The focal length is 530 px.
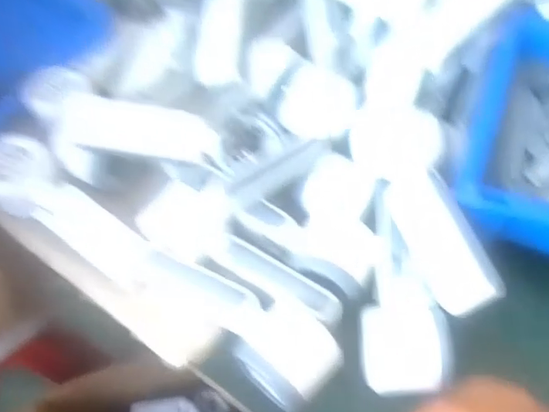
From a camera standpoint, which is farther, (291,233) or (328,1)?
(328,1)

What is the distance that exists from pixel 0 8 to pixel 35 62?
7.5 centimetres

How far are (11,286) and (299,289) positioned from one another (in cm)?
43.9

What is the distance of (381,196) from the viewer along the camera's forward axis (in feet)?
1.31

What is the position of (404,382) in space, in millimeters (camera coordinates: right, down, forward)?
(90, 121, 351)

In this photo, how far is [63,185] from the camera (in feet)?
1.47

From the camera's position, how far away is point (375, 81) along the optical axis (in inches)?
17.34

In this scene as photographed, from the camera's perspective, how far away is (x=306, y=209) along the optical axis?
412 mm

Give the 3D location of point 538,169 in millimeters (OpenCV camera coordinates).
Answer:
(211, -29, 407)

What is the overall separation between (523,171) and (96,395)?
73.8 cm

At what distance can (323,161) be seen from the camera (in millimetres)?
418

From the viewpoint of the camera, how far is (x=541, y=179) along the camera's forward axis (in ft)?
1.32

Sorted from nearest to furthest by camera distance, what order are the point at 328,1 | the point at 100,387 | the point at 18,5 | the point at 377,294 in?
the point at 377,294 → the point at 328,1 → the point at 18,5 → the point at 100,387

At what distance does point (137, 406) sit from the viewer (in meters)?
0.88

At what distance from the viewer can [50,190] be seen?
0.44 metres

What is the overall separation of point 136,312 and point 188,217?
0.09 meters

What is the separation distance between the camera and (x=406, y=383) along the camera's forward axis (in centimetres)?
35.0

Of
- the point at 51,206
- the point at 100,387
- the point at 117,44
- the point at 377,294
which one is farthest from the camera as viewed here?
the point at 100,387

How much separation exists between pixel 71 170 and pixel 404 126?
27.6 centimetres

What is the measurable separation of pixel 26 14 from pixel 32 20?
1.1 centimetres

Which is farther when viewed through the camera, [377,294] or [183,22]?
[183,22]

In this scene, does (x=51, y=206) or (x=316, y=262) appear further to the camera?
(x=51, y=206)

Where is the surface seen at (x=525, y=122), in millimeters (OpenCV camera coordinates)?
(208, -69, 424)
